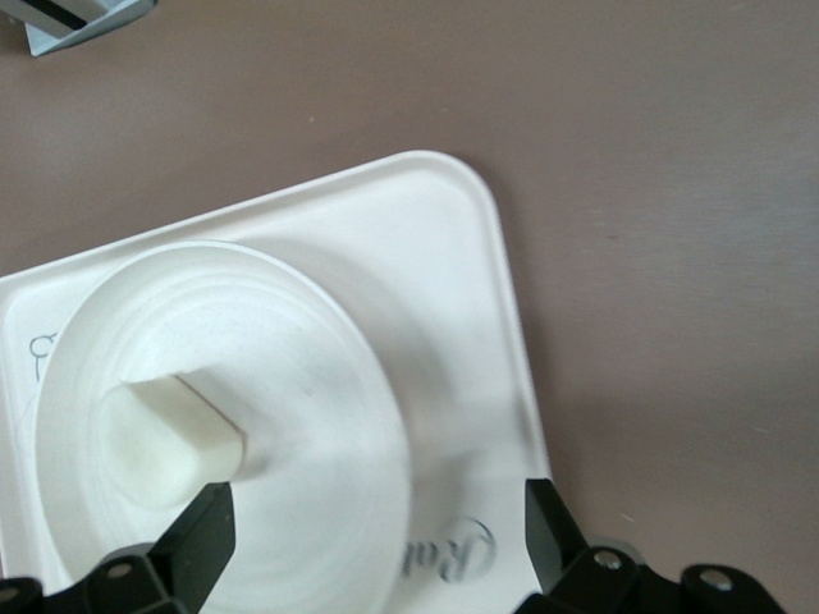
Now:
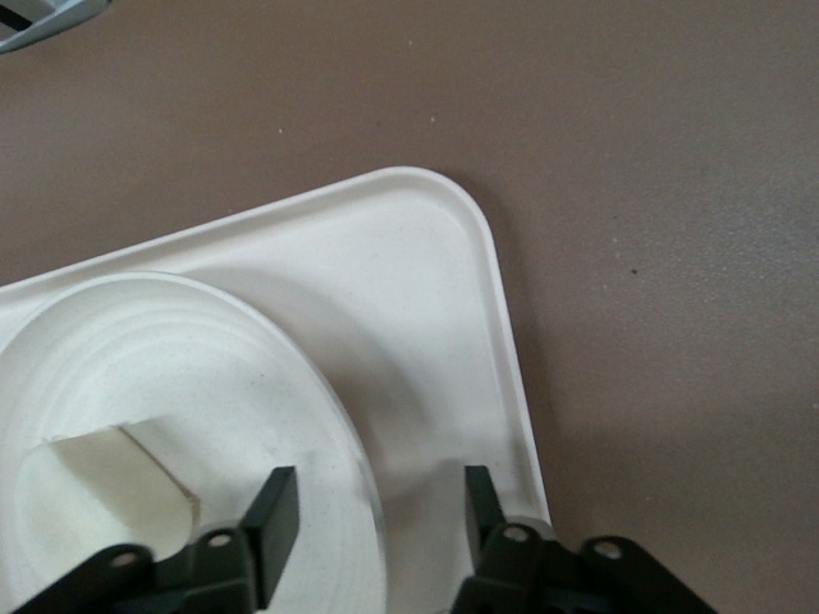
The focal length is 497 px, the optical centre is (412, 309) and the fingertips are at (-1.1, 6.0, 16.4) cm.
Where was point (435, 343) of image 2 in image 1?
[449, 302]
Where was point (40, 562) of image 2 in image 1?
[123, 479]
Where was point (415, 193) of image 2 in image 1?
[429, 173]
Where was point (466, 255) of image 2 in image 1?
[473, 224]
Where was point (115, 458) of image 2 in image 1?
[177, 399]
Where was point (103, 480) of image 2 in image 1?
[170, 414]
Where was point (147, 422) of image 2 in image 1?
[199, 371]
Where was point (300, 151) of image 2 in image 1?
[329, 137]
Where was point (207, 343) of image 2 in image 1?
[251, 302]
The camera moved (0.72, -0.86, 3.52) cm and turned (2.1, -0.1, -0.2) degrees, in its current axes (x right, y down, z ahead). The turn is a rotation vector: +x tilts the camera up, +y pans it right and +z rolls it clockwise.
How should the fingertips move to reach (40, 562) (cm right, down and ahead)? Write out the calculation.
Match in image 1: (123, 479)
Lens distortion: small
Without the rotation = (123, 479) rotated by (-2.1, 0.1, 0.2) degrees = (120, 498)
Disparity in x = 120 - 40 = 80 px
Pixels from centre = 120 - 412 = -292 px
Depth = (focal length · move right - pixels from centre · move ahead) / disparity = (497 · 0.72 - (-292) · 3.52) / 80 = (357.84 - (-1027.84)) / 80 = 1385.68 / 80 = 17.3 cm
Right of the camera ≈ -13.1 cm
Down from the camera ≈ 8.9 cm
Offset = (right, down, depth) - fingertips = (-13.1, 8.9, 17.3) - (-1.1, 6.0, 16.4) = (-12.0, 2.9, 0.9) cm
Is that point where the fingertips would close? no
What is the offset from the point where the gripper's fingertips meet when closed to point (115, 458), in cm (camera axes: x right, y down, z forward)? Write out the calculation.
Match in image 1: (177, 399)
Lens distortion: small
Without the rotation = (177, 399) rotated by (-2.1, 0.1, 0.2) degrees = (176, 417)
Disparity in x = 176 - 115 = 61 px
Pixels from centre = 176 - 412 = -236 px
Depth = (focal length · move right - pixels from centre · move ahead) / disparity = (497 · 0.72 - (-236) · 3.52) / 61 = (357.84 - (-830.72)) / 61 = 1188.56 / 61 = 19.5 cm
Right of the camera ≈ -11.8 cm
Down from the camera ≈ 5.9 cm
Offset = (right, down, depth) - fingertips = (-11.8, 5.9, 19.5) - (-1.1, 6.0, 16.4) = (-10.7, -0.1, 3.1) cm
Is that point where the fingertips would close? no
